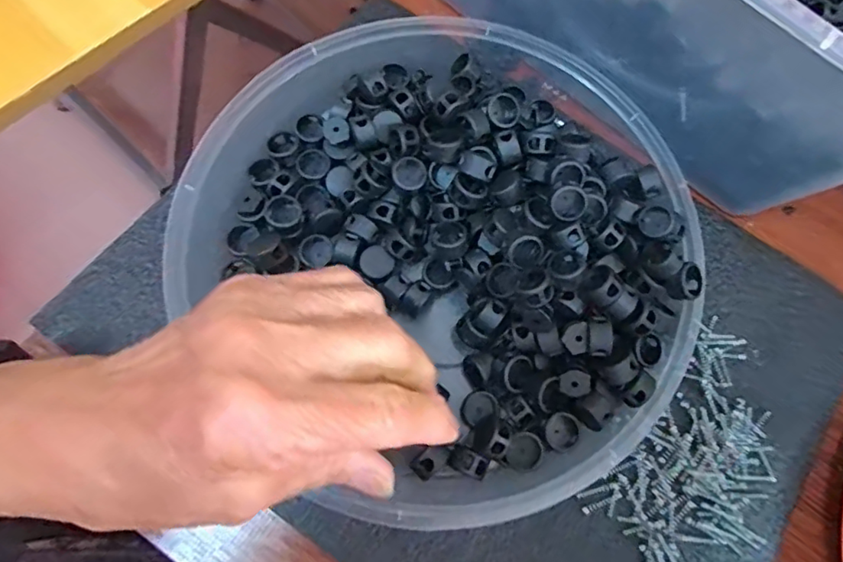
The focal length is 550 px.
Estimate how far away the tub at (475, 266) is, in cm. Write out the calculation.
Endpoints: (162, 273), (705, 273)
Actual size ≈ 26.1 cm
Size in the image = 705 - 162 = 543 px
Depth = focal length · actual size / size in the image = 550 · 26.1 / 543 = 26.4 cm
